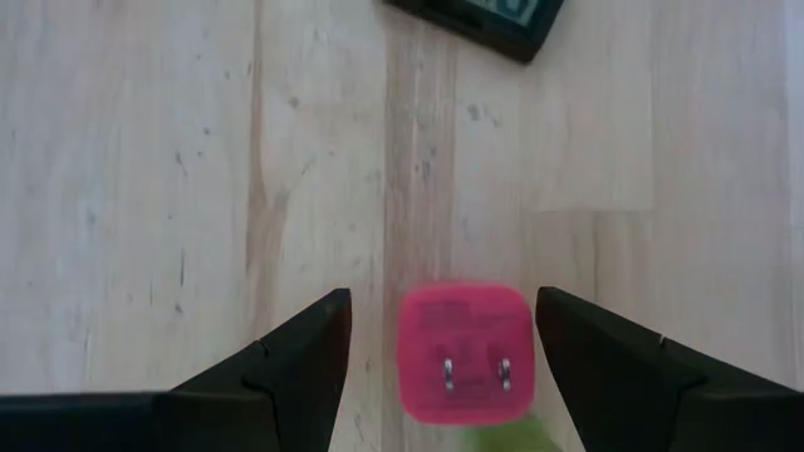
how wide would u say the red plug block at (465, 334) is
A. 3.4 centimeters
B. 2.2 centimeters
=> A
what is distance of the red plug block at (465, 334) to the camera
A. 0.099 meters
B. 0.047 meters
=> A
